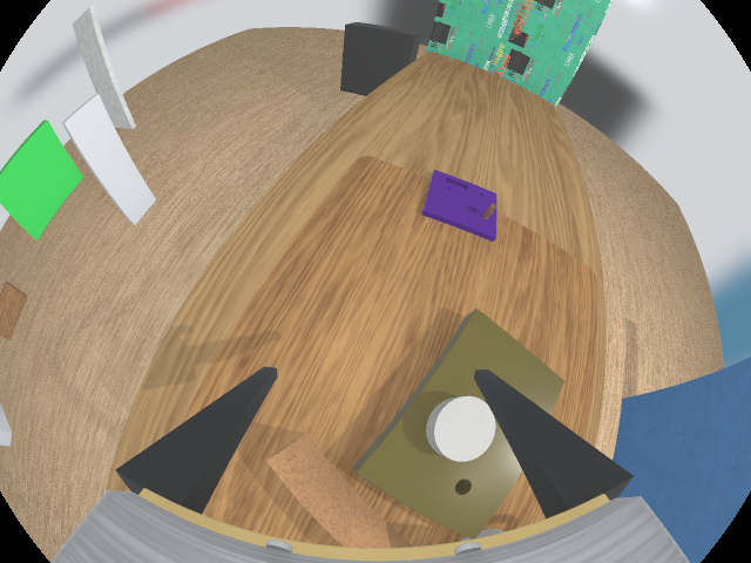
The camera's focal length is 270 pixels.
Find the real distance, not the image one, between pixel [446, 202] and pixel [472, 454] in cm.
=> 27.7
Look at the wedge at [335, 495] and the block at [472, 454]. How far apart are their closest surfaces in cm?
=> 1.4
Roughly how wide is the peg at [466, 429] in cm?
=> 5.2
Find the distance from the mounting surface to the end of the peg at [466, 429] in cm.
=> 1.9
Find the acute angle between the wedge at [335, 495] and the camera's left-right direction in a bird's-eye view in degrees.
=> 52
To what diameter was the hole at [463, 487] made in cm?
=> 1.5
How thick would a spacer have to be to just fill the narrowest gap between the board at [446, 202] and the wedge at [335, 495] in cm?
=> 26.5
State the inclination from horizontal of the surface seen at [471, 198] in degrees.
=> 0
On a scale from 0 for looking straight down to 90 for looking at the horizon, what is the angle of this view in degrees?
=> 27
